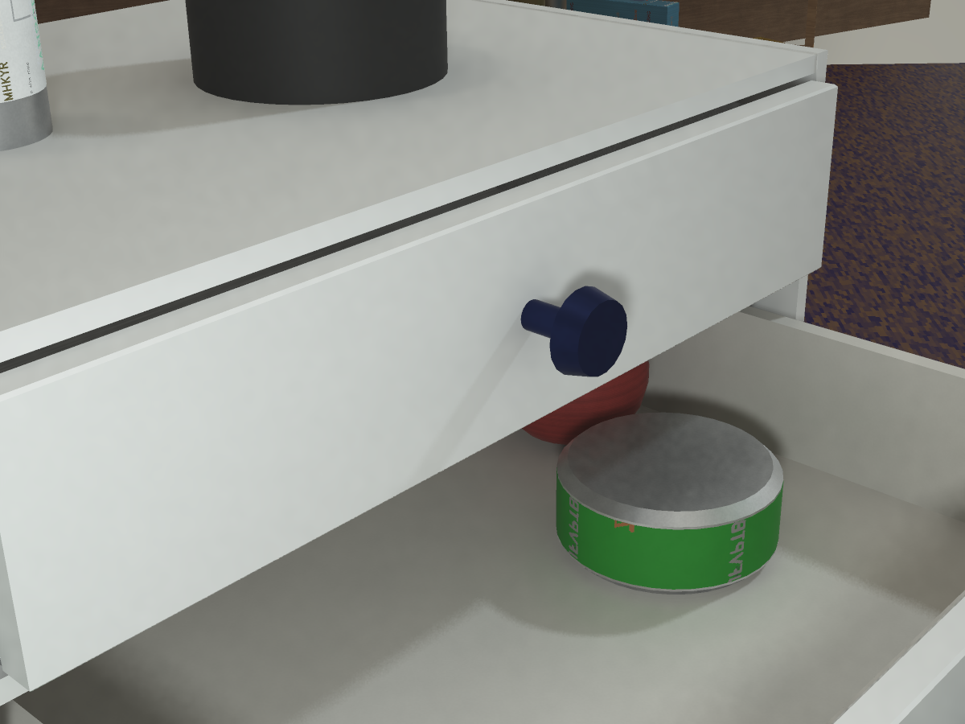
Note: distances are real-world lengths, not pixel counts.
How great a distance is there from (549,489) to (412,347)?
7.77 inches

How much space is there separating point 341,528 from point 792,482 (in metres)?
0.187

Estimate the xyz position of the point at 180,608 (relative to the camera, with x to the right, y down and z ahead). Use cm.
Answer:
(-7.7, 6.3, 35.8)

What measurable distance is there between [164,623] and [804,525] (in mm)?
247

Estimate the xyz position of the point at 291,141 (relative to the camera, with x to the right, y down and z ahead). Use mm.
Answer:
(-61, -70, 445)

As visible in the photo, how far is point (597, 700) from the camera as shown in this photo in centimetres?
45.6

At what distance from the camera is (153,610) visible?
352 millimetres

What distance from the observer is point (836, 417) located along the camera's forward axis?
0.577 meters

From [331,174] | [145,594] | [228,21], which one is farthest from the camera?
[228,21]

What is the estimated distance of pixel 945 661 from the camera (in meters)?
0.353

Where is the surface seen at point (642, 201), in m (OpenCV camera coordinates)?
(0.053, -0.053, 0.462)

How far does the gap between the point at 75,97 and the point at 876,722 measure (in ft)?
1.123

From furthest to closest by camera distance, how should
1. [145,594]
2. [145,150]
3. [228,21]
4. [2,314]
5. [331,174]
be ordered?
[228,21] → [145,150] → [331,174] → [145,594] → [2,314]

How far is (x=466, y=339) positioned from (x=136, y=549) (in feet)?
0.391

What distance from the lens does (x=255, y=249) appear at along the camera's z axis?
359mm

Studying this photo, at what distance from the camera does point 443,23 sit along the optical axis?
0.513 metres

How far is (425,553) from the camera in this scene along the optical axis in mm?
538

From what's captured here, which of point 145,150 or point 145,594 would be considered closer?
point 145,594

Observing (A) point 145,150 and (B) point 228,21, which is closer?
(A) point 145,150

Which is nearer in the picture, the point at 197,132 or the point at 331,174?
the point at 331,174

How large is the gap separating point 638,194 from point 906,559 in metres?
0.182

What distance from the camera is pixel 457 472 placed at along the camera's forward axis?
0.594m

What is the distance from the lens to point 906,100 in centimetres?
472.2
